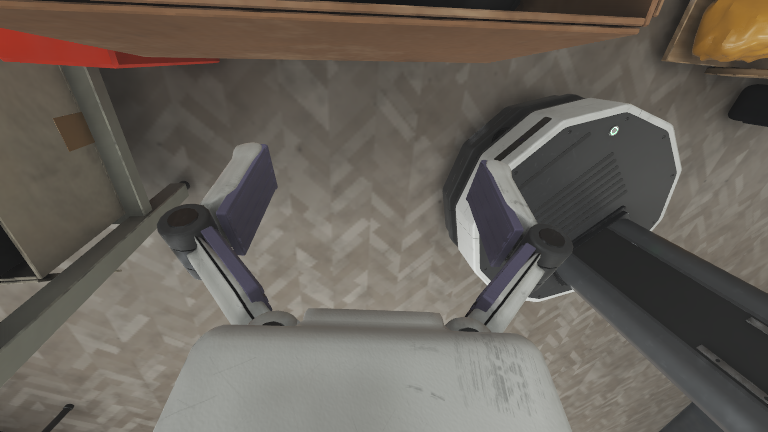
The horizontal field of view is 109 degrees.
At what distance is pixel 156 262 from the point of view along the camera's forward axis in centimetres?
82.7

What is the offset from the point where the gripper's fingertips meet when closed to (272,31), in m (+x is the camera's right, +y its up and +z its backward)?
(-0.076, 0.111, -0.064)

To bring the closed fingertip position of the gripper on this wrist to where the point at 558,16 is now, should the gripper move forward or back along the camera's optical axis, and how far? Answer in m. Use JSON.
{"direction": "forward", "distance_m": 0.058}

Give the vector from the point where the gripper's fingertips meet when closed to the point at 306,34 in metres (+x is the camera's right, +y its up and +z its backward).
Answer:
(-0.054, 0.115, -0.074)

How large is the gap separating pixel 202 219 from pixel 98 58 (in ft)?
1.237

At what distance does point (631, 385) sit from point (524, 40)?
271.0cm

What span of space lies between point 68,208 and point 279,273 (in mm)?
559

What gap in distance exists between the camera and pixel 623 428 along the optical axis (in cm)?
237.5

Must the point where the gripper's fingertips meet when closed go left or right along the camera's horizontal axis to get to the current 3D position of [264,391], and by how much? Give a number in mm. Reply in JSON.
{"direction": "left", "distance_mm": 16}

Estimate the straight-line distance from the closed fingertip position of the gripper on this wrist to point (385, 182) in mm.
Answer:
705

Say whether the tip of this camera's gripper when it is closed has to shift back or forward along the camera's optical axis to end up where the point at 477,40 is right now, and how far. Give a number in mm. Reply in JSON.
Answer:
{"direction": "forward", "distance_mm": 99}

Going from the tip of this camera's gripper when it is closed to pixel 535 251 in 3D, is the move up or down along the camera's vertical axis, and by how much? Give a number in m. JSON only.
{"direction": "down", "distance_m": 0.033}

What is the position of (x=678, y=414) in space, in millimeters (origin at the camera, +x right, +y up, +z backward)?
(2607, -1757, -2453)

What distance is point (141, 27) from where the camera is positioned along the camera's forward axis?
18.6cm

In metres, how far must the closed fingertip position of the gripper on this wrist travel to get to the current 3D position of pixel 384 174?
0.694

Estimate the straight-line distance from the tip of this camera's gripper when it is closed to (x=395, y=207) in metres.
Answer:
0.751

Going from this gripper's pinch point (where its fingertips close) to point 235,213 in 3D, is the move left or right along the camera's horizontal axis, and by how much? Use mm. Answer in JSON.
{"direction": "left", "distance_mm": 48}

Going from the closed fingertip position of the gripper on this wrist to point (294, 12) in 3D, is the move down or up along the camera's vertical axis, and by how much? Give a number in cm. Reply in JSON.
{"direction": "up", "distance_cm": 10.1}

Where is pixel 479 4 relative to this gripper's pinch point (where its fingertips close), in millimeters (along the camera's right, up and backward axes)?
(87, 162, -106)

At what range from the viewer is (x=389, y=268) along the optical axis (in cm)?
100.6
